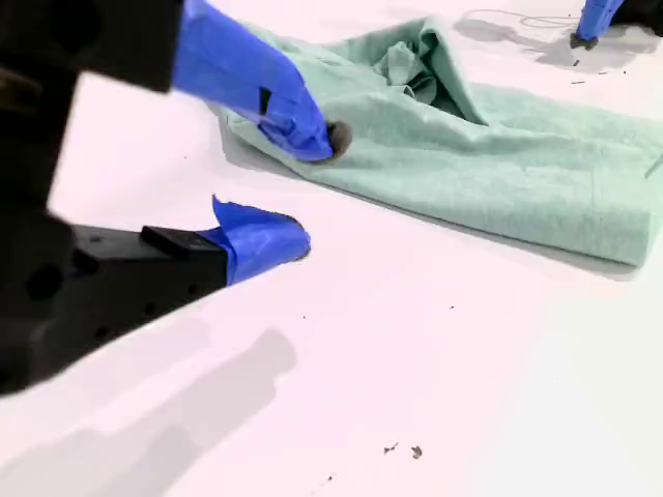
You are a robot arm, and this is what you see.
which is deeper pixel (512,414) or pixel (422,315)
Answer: pixel (422,315)
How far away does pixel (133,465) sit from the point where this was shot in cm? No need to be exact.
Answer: 12 cm
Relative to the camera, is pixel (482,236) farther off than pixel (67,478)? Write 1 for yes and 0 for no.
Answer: 1
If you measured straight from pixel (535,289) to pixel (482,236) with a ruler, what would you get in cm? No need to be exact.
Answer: 4 cm
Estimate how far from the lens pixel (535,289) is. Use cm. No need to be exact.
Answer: 18 cm
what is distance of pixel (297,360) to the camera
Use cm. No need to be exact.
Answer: 15 cm
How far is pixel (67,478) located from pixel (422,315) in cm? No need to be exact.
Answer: 12 cm
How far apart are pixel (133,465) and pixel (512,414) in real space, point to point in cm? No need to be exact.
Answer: 11 cm
